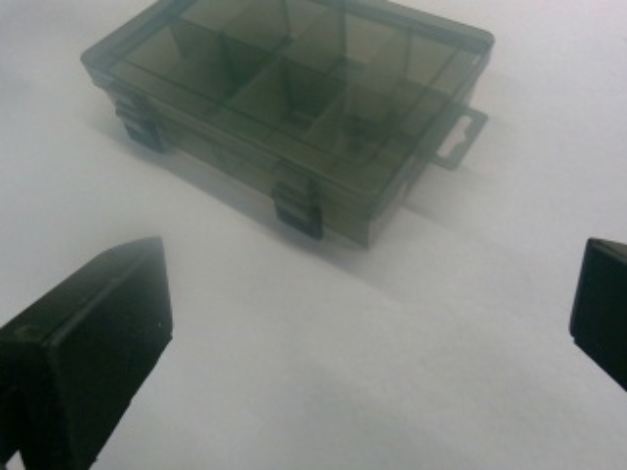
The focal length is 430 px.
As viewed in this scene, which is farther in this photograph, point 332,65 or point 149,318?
point 332,65

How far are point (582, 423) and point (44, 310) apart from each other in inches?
7.74

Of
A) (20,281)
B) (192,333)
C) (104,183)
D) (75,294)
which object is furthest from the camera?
(104,183)

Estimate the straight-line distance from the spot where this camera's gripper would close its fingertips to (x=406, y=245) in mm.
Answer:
114

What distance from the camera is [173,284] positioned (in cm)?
22.2

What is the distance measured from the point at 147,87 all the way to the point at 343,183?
0.416ft

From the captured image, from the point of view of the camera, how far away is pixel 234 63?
252mm

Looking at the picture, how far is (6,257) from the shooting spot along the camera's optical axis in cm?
24.1

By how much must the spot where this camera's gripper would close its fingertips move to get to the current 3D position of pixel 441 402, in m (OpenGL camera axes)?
(0.042, -0.063, -0.068)

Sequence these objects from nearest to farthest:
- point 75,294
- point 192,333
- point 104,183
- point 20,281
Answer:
1. point 75,294
2. point 192,333
3. point 20,281
4. point 104,183

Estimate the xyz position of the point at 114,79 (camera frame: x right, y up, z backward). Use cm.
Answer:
(-11.0, 8.6, -23.8)

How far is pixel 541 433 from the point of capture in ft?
0.558

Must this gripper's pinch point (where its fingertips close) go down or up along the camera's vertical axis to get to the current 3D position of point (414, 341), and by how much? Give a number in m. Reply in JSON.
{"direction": "down", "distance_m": 0.041}

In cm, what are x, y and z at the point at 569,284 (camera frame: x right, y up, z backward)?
(12.4, -2.4, -20.1)

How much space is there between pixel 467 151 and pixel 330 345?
0.459 ft

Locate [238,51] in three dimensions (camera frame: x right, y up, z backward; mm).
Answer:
(-45, 109, -254)

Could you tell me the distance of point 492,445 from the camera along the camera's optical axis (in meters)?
0.170

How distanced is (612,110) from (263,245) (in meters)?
0.228

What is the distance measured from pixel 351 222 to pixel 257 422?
9.9 cm

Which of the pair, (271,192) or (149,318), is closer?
(149,318)

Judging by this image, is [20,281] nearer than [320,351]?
No

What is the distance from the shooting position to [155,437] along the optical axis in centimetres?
18.5

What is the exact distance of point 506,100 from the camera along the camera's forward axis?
26.6 centimetres

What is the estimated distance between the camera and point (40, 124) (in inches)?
11.58

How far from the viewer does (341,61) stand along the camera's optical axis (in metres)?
0.250

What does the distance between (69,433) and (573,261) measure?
0.721 ft

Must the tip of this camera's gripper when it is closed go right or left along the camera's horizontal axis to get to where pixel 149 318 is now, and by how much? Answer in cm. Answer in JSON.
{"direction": "left", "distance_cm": 4.5}
